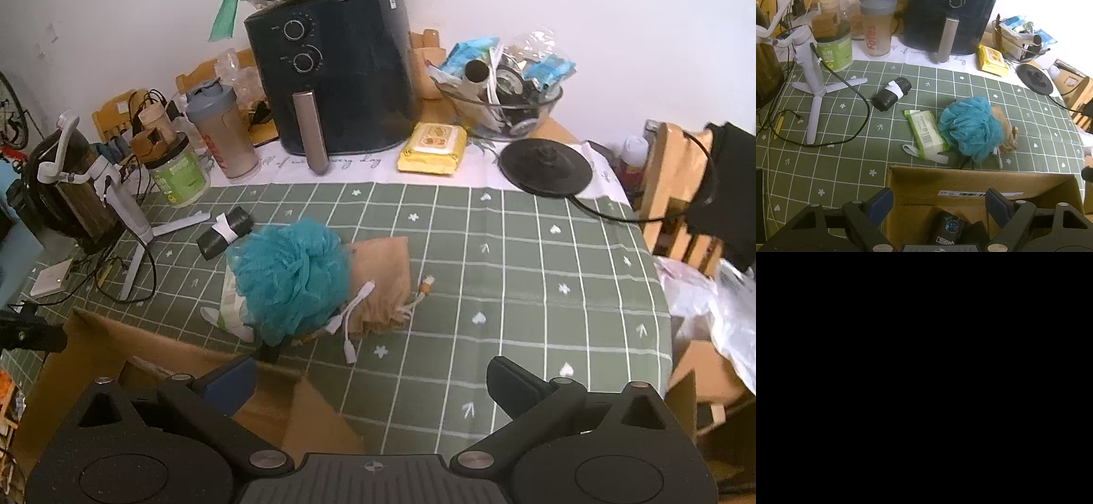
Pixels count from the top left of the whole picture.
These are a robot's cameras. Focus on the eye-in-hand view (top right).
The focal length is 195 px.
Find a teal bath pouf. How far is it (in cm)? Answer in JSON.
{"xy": [968, 127], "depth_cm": 33.7}
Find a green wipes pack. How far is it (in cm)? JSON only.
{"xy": [926, 133], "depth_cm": 38.8}
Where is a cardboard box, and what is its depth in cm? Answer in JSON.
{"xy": [980, 182], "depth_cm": 22.6}
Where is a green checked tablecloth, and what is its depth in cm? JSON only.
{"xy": [836, 156], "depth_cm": 34.6}
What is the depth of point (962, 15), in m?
0.428
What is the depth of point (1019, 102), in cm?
53.5
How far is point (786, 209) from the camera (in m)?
0.272
